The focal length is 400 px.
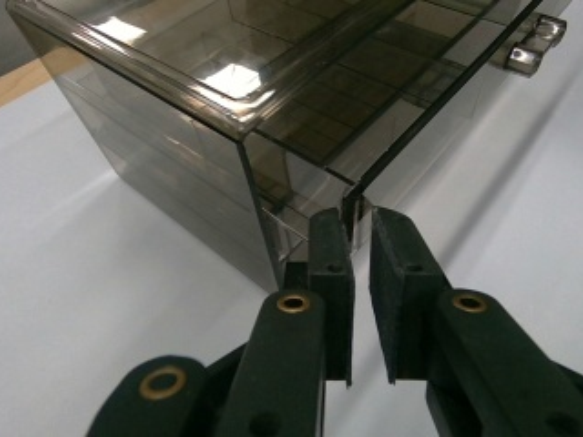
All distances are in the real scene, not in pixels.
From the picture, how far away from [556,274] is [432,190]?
2.90 inches

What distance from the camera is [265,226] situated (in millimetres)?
119

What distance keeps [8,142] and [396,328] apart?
29.1cm

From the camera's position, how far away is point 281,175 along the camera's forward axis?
10.3cm

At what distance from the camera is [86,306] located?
195 millimetres

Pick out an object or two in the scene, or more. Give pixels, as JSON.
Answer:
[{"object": "small latch", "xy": [531, 50]}]

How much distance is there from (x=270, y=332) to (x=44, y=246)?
20.0 centimetres

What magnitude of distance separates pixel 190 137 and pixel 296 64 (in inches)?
1.47

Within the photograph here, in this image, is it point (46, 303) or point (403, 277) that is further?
point (46, 303)

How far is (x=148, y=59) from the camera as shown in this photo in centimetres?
12.7

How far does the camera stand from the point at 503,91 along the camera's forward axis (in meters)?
0.261

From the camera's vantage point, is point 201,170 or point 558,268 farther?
point 558,268

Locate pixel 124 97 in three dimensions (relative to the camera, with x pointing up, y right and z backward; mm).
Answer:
(41, -56, -136)

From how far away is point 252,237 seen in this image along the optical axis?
137mm

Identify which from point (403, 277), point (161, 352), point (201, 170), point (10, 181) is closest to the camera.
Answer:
point (403, 277)

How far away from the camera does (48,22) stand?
0.485 feet

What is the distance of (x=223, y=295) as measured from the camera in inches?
7.54

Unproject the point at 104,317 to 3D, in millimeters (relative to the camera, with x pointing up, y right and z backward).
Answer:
(-47, -87, -191)
